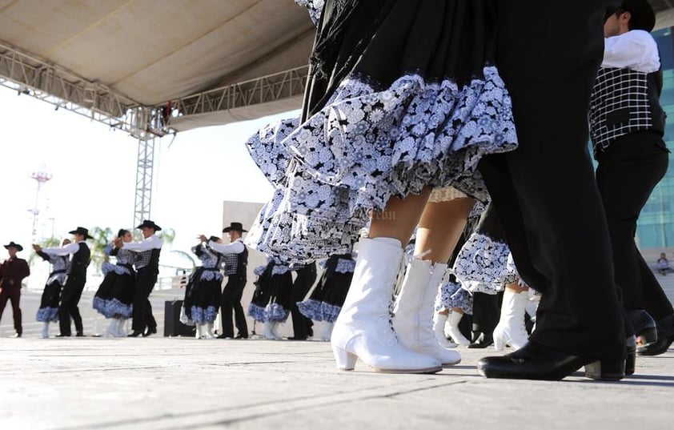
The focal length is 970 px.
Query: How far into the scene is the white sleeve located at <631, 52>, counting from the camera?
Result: approximately 495.9 cm
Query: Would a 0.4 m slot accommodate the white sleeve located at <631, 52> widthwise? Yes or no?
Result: yes
